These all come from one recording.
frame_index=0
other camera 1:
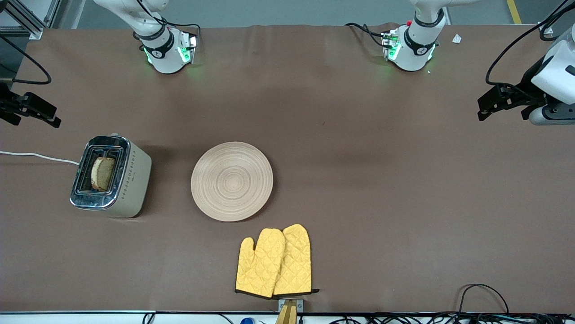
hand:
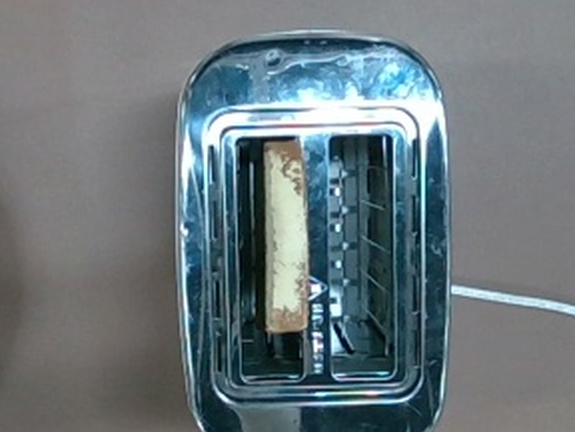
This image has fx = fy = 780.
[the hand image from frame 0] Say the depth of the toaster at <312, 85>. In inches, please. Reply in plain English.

The depth is 16.9 inches.

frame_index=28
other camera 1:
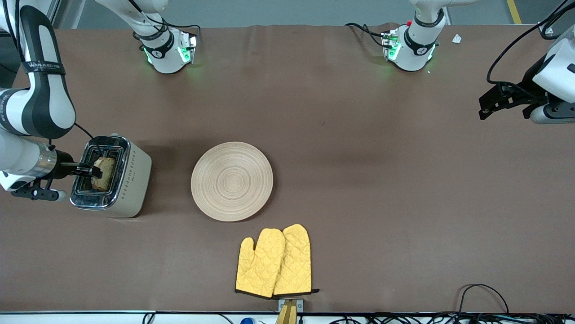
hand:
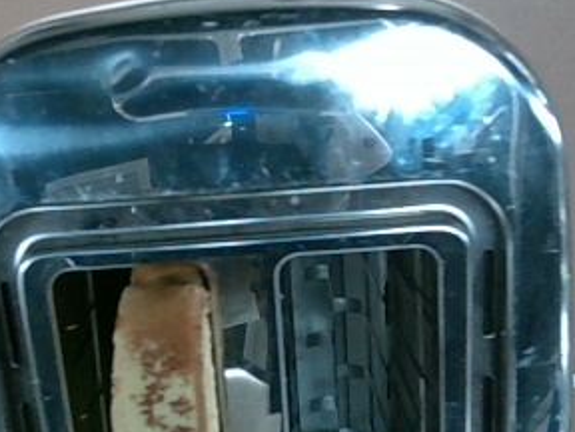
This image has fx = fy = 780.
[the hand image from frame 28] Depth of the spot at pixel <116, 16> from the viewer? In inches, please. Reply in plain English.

Looks like 6.5 inches.

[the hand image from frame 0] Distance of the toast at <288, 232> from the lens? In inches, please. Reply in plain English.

Estimated at 16.0 inches.

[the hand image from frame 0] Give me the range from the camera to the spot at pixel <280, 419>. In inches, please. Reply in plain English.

Close to 17.8 inches.

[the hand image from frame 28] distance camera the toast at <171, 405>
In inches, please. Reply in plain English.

It's 5.8 inches away.

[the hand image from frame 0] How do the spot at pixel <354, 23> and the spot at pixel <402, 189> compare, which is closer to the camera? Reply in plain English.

Looks like the spot at pixel <402, 189>.

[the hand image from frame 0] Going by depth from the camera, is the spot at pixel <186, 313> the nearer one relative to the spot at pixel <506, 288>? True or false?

true

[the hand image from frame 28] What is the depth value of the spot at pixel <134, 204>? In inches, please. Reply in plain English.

Its depth is about 6.6 inches.

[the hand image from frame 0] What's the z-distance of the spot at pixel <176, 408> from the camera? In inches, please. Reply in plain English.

It's roughly 24.6 inches from the lens.

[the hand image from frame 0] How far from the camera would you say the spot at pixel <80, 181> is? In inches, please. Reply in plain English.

Maybe 23.8 inches.

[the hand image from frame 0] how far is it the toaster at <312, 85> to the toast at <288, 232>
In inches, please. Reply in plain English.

Close to 3.3 inches.

